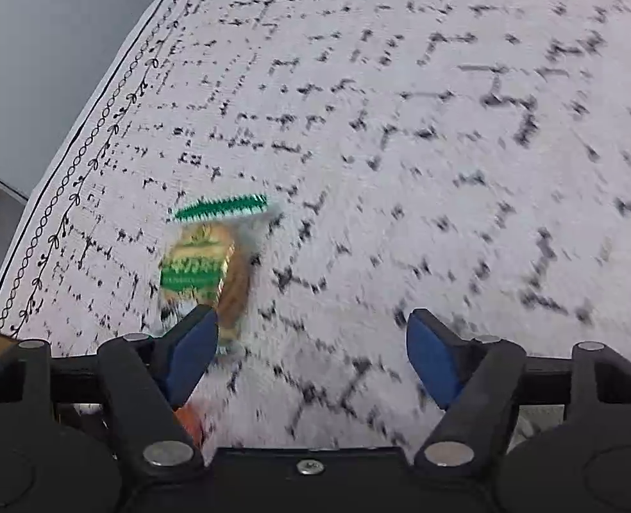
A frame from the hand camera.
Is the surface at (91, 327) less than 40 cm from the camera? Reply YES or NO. YES
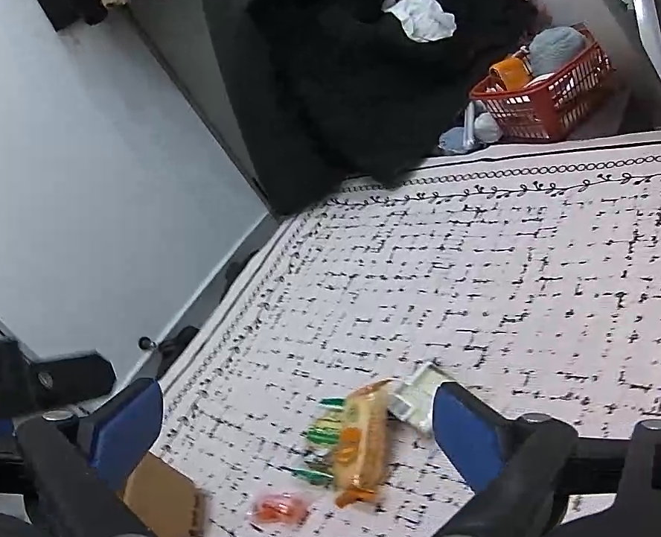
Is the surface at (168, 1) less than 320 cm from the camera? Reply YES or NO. YES
